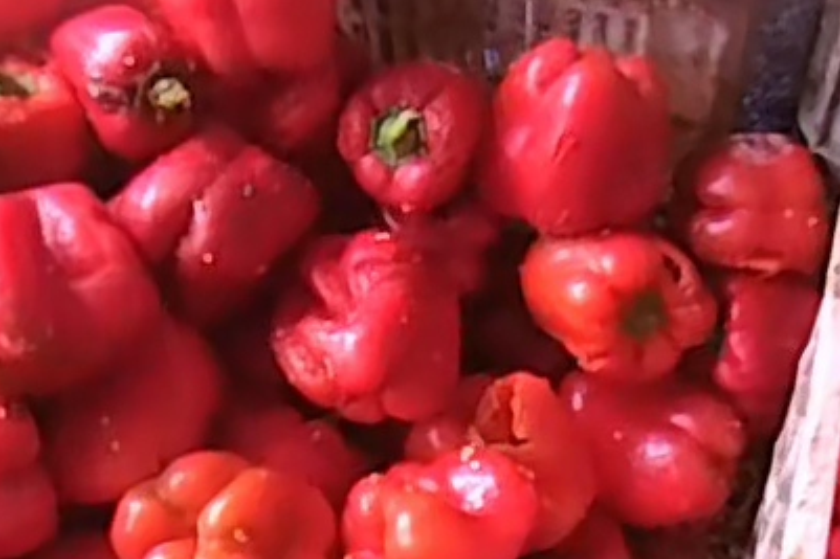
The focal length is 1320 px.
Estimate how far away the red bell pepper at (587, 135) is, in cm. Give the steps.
Edge pixels: (567, 38), (567, 235)
True size ≈ 10.9 cm
Size in pixels = 235 - 38 = 197 px
Depth = focal length * true size / size in pixels = 1320 * 10.9 / 197 = 73.0 cm
